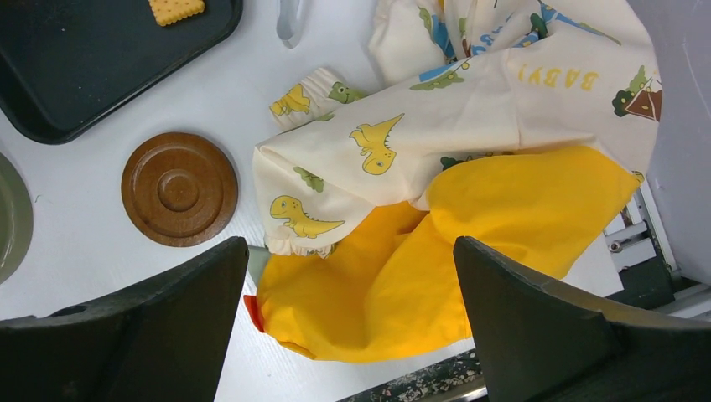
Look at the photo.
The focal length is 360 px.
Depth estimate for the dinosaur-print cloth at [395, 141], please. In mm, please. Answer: Close to 253 mm.
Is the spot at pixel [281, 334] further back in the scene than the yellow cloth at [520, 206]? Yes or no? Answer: Yes.
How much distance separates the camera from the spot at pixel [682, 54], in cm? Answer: About 30.2 cm.
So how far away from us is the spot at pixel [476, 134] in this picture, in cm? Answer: The depth is 24.3 cm.
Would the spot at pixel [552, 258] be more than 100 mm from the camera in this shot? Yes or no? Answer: Yes.
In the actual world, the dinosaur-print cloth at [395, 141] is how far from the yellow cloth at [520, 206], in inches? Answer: It's about 3.6 in.
